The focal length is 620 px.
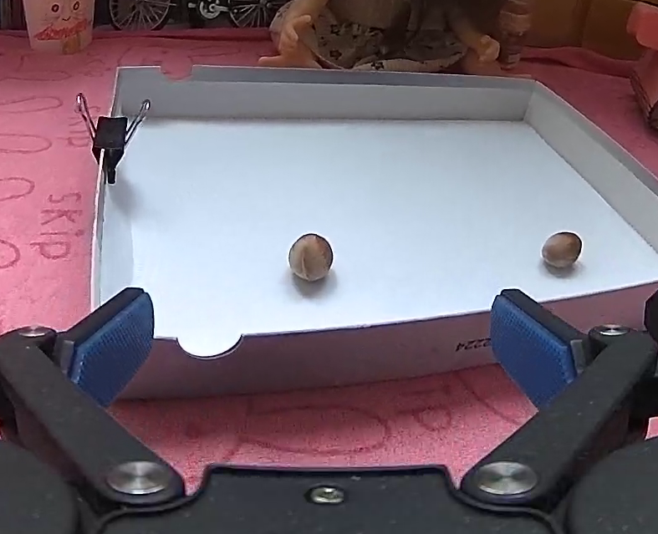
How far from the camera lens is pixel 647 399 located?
91 millimetres

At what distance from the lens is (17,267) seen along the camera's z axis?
254 mm

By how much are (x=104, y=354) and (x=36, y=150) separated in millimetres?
264

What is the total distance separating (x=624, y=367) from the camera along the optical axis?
89mm

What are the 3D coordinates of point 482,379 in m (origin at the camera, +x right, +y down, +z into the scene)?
(0.061, 0.047, 0.244)

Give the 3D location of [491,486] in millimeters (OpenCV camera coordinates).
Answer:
(17, 25, 64)

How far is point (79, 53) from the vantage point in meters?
0.453

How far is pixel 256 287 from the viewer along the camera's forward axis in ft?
0.875

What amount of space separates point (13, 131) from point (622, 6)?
0.591m

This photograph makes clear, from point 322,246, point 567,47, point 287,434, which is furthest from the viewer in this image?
point 567,47

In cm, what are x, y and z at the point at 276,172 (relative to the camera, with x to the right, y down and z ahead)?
(-2.9, -5.2, 34.3)

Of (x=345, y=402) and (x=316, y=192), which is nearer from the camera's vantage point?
(x=345, y=402)

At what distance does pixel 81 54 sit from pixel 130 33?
59mm

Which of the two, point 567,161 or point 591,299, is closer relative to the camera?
point 591,299

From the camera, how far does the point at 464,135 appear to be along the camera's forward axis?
16.27 inches

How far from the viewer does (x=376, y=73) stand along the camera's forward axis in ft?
1.309

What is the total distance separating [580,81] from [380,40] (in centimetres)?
22.0

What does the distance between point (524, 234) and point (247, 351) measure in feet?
0.613

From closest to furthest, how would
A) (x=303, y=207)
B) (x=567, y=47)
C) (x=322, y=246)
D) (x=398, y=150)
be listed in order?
(x=322, y=246), (x=303, y=207), (x=398, y=150), (x=567, y=47)

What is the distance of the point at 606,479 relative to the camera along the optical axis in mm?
62

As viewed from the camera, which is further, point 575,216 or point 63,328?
point 575,216

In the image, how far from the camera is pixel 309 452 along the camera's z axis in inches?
8.21

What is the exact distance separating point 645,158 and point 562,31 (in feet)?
0.720
